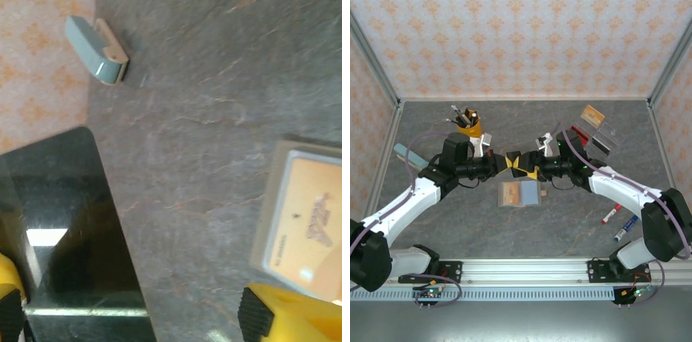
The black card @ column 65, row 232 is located 29 mm from the end effector's fingertips.
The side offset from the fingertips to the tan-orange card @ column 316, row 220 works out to 122 mm right.
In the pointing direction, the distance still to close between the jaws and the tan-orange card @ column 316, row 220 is 98 mm.
